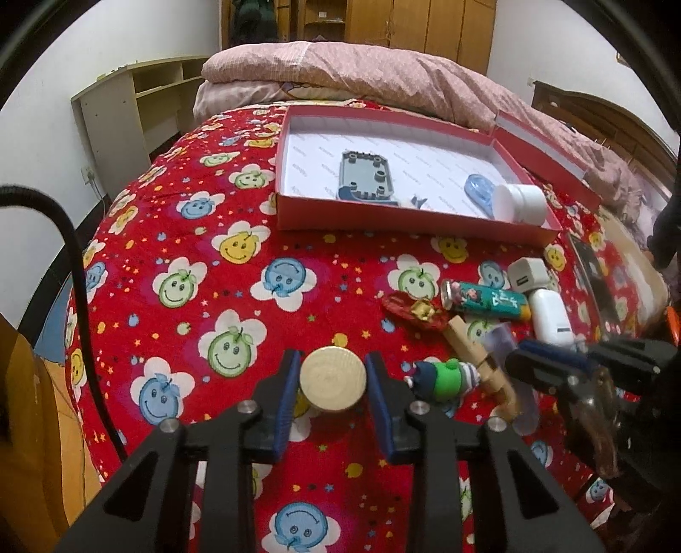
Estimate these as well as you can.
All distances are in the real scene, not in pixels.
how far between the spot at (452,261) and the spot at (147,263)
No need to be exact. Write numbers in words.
Twenty-three centimetres

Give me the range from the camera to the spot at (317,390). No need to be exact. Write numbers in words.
Eleven centimetres

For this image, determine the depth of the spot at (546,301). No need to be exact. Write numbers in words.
Fifteen centimetres

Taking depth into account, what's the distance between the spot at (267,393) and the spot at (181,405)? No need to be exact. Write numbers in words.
Seven centimetres

